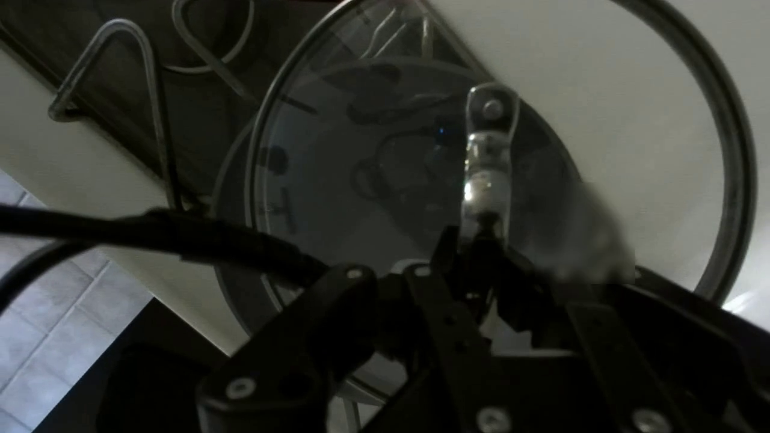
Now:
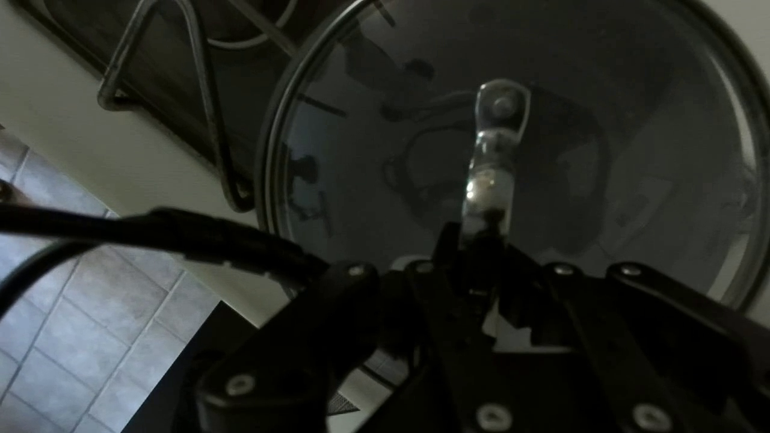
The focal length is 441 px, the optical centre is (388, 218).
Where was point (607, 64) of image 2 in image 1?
hidden
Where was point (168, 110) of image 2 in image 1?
[117, 122]
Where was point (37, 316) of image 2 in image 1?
out of view
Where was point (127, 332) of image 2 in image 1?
[44, 319]
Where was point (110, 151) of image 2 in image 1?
[56, 157]
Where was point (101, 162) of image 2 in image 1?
[46, 166]
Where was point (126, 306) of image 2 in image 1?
[45, 292]
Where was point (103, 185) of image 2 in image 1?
[45, 188]
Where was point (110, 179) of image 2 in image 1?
[54, 183]
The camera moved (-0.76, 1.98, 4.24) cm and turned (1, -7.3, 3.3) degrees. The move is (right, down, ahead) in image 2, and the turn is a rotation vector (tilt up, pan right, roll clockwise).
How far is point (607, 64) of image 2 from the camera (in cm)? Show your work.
Match in image 1: hidden, so can't triangulate
Estimated depth: about 17.6 cm
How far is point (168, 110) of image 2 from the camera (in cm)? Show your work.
Match in image 1: (117, 122)
Lens distortion: small
Without the rotation = (117, 122) rotated by (-1, 7.3, -3.3) degrees = (185, 149)
Shift in y = 149 - 110 = 39 px
Pixels from centre = 149 - 218 = -69 px
Depth = (focal length * move down - pixels from centre * move ahead) / shift = (441 * 1.98 - (-69) * 4.24) / 39 = (873.18 - (-292.56)) / 39 = 1165.74 / 39 = 29.9 cm
